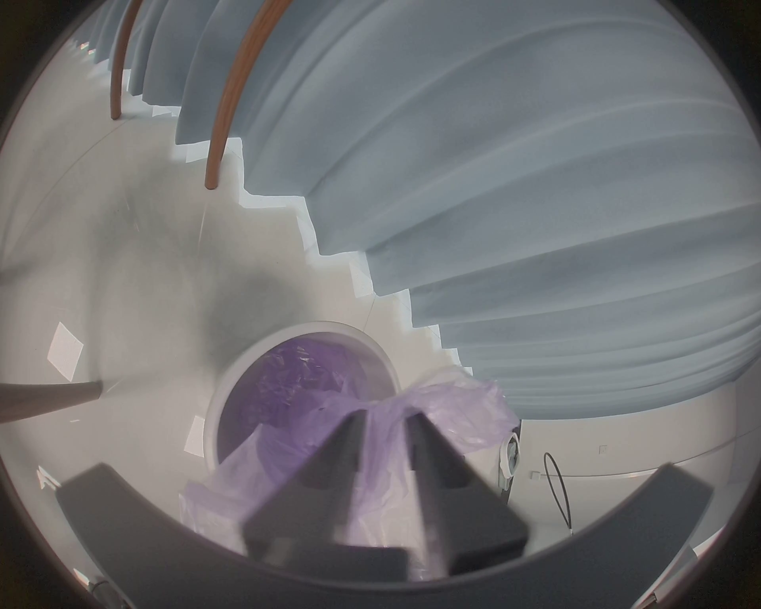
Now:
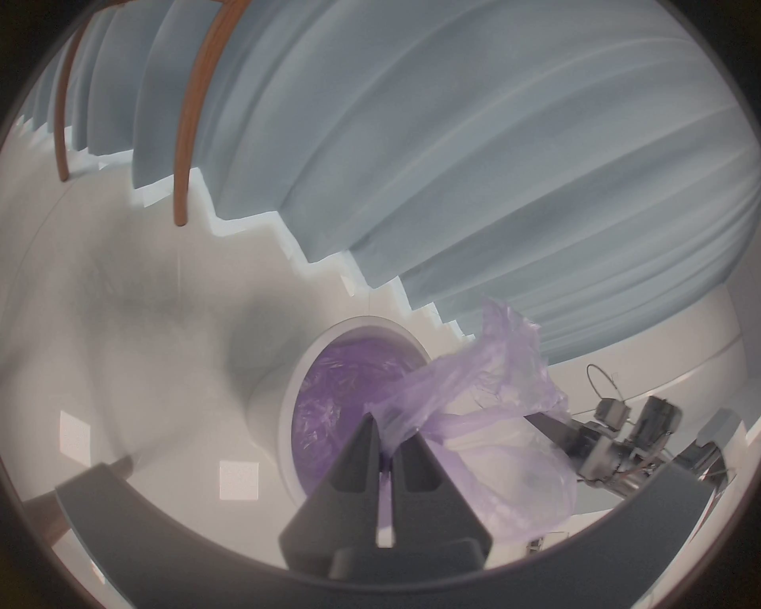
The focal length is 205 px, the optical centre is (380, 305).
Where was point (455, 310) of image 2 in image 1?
[457, 338]
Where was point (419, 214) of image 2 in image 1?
[440, 234]
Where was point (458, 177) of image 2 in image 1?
[488, 206]
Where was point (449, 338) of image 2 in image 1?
[445, 365]
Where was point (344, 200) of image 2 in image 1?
[366, 202]
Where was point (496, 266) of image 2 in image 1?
[507, 307]
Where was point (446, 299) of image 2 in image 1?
[451, 326]
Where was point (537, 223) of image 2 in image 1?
[560, 273]
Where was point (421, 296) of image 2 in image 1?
[424, 316]
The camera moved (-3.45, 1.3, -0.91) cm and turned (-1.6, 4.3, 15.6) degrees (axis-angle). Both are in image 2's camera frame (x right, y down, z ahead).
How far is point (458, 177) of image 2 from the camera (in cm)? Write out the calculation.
In image 1: (488, 206)
Lens distortion: too large to triangulate
Estimated depth ≈ 32.9 cm
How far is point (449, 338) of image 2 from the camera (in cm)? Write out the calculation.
In image 1: (445, 365)
Lens distortion: small
Without the rotation = (445, 365) rotated by (1.6, -4.3, -15.6) degrees = (441, 341)
Parallax in x = 441 − 449 = -8 px, too small to triangulate
Estimated depth ≈ 85.6 cm
